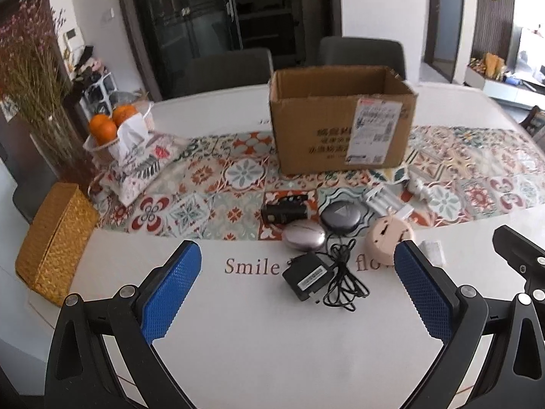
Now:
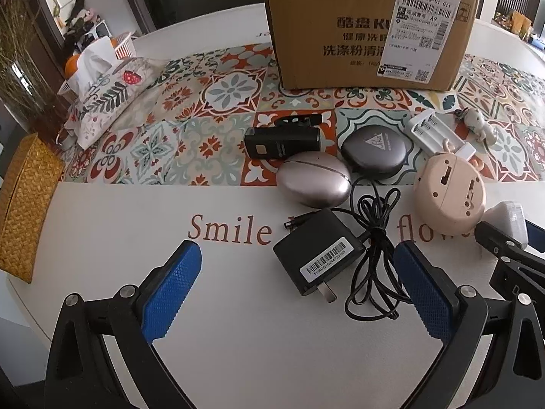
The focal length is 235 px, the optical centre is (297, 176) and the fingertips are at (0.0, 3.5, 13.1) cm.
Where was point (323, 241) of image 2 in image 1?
[310, 268]
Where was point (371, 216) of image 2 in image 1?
[339, 255]
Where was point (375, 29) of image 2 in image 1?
[342, 134]
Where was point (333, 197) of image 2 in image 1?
[315, 245]
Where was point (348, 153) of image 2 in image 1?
[324, 219]
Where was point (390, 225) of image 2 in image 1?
[351, 260]
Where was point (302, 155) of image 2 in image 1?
[297, 221]
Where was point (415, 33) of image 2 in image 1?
[370, 133]
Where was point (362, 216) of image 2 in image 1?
[333, 255]
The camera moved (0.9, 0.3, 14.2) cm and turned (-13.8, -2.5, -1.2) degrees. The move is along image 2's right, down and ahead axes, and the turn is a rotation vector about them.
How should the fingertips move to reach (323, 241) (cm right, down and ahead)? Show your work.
In image 1: (310, 268)
Lens distortion: too large to triangulate
Depth by eye ≈ 15.6 cm
Right of the camera ≈ 1.8 cm
Down from the camera ≈ 4.5 cm
Offset = (right, down, depth) − fingertips = (1.8, 4.5, 15.6) − (0.0, 3.5, 13.1) = (1.8, 1.0, 2.5) cm
Between the fingers? no
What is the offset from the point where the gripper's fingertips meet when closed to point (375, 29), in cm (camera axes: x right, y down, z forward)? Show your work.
In image 1: (342, 134)
Lens distortion: too large to triangulate
Depth by eye ≈ 20.5 cm
Right of the camera ≈ 8.3 cm
Down from the camera ≈ -15.6 cm
Offset = (right, down, depth) − fingertips = (8.3, -15.6, 20.5) − (0.0, 3.5, 13.1) = (8.3, -19.1, 7.4) cm
Between the fingers? no
